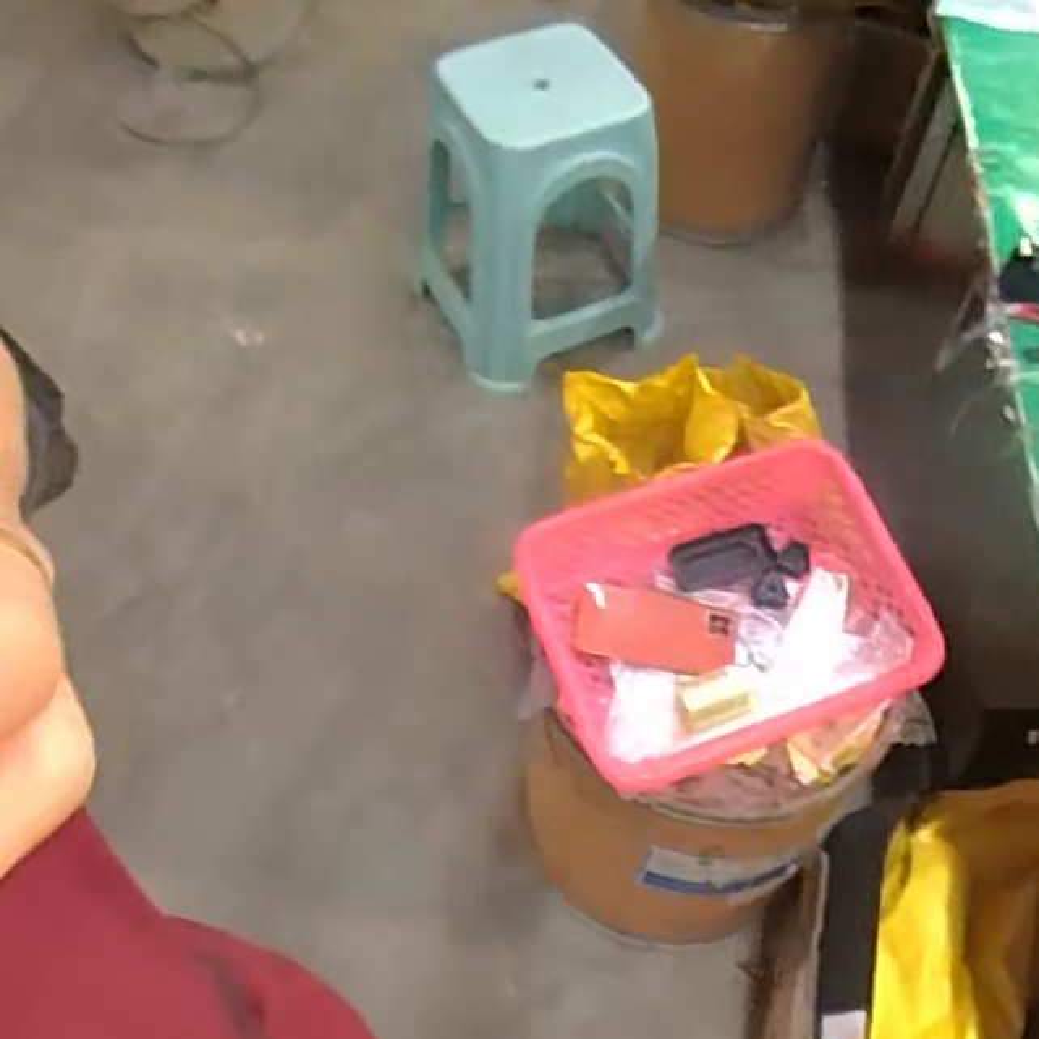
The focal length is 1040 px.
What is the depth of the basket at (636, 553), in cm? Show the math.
Opposite edges: (554, 695), (907, 563)
Physical size ≈ 36.6 cm
Size in the image = sqrt((907 - 554)^2 + (695 - 563)^2) = 377 px
Depth = focal length * physical size / size in the image = 1040 * 36.6 / 377 = 101.0 cm
